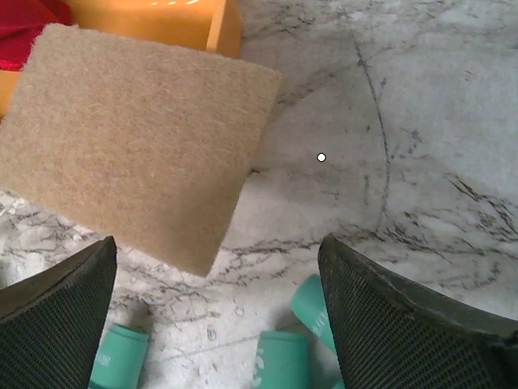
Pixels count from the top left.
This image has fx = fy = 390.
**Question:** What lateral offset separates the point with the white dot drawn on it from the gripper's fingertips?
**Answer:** 6.4 cm to the right

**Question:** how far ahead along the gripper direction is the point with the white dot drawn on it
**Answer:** 9.0 cm

